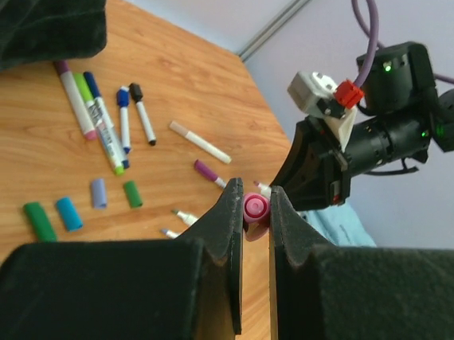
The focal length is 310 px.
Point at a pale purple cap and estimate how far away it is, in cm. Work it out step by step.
Position in the image: (97, 193)
Endpoints: (97, 178), (100, 208)
Size in the image = sqrt((100 - 97)^2 + (208 - 178)^2) = 30 px
Physical size: about 3.2 cm
Distance from the camera = focal length * physical size / size in the image = 310 * 3.2 / 30 = 33.1 cm
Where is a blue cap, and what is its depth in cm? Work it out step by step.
Position in the image: (69, 212)
Endpoints: (61, 198), (76, 230)
Size in the image = sqrt((76 - 61)^2 + (230 - 198)^2) = 35 px
Physical size: about 3.2 cm
Distance from the camera = focal length * physical size / size in the image = 310 * 3.2 / 35 = 28.3 cm
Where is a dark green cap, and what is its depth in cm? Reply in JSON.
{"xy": [38, 221], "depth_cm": 25.2}
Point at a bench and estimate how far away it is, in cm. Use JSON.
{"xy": [182, 61], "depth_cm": 63.9}
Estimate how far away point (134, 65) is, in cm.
49.9
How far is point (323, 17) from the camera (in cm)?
86.8
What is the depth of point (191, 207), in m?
0.412
